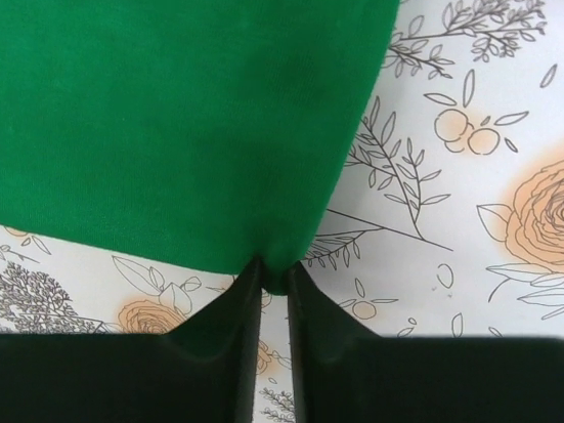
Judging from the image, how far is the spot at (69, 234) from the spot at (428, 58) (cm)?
13.9cm

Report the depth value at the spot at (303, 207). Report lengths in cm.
12.8cm from the camera.

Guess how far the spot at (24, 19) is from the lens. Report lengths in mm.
110mm or so.

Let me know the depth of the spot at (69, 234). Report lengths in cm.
The depth is 15.3cm.

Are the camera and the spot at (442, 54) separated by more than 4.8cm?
yes

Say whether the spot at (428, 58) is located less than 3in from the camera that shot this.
no

